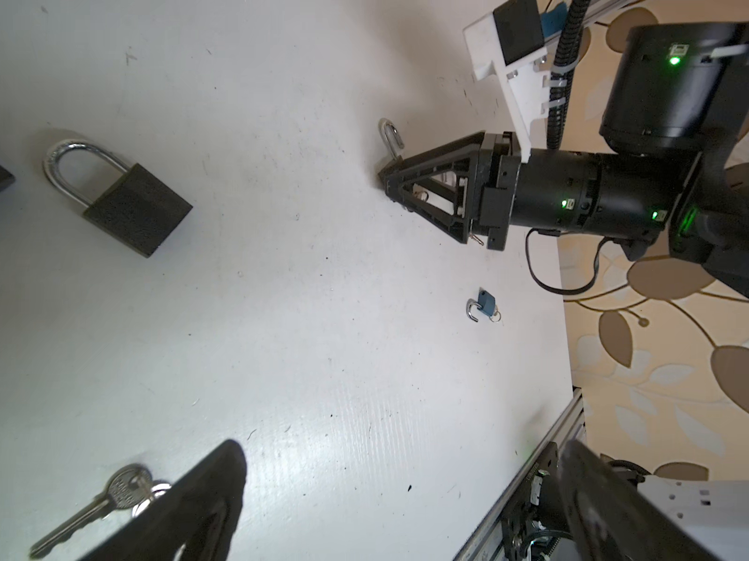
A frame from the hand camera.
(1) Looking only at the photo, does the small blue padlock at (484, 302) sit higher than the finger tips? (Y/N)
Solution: Y.
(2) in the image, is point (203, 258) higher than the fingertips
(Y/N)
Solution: Y.
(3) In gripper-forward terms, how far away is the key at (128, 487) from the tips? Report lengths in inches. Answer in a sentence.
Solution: The key at (128, 487) lies ahead of the gripper tips, along the gripper axis, by 1.1 inches.
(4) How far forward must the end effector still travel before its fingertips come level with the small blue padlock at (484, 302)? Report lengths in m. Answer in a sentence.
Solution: Projected onto the approach axis, the distance from the fingertips to the small blue padlock at (484, 302) comes to 0.271 meters.
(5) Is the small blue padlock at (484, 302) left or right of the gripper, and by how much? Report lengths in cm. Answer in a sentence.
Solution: Relative to the jaws, the side-to-side position of the small blue padlock at (484, 302) is 10.3 centimeters right.
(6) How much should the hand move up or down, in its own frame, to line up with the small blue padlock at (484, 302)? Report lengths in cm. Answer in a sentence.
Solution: The TCP, moving up or down in the gripper frame to center on the small blue padlock at (484, 302), needs to go 10.9 centimeters down.
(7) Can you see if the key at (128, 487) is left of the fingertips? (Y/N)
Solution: Y
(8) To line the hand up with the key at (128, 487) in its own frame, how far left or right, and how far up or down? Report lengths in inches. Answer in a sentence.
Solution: The sideways and vertical offset from the gripper's axis to the key at (128, 487) is 4.9 inches left and 2.2 inches down.
